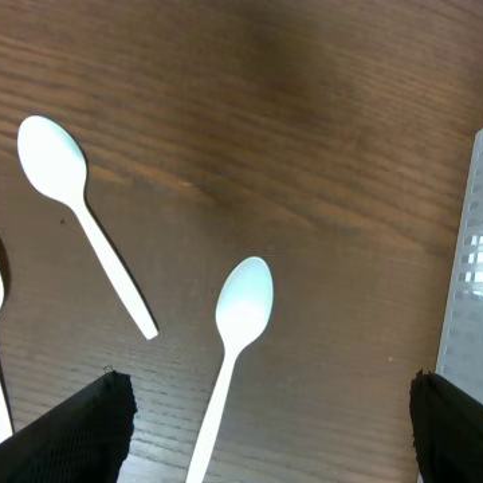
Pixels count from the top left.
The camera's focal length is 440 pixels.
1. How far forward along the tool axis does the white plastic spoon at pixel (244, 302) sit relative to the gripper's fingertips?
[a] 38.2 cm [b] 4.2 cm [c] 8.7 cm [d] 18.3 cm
[d] 18.3 cm
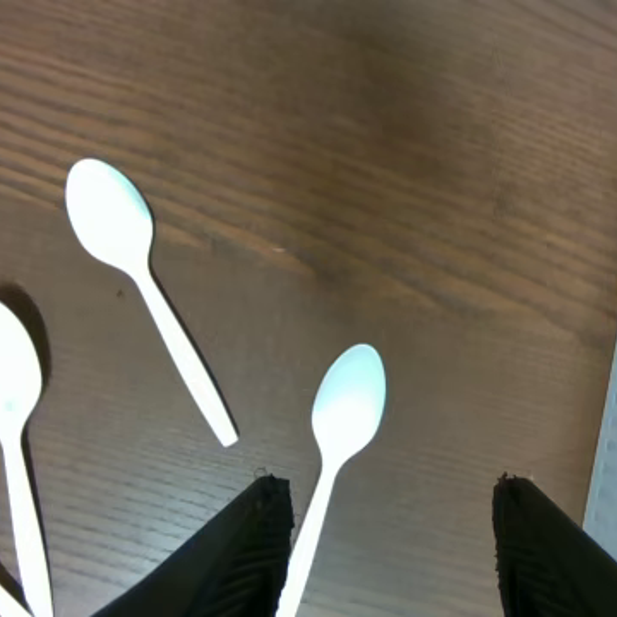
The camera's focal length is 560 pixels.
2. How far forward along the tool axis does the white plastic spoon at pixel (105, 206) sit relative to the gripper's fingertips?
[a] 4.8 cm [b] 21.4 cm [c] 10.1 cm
[b] 21.4 cm
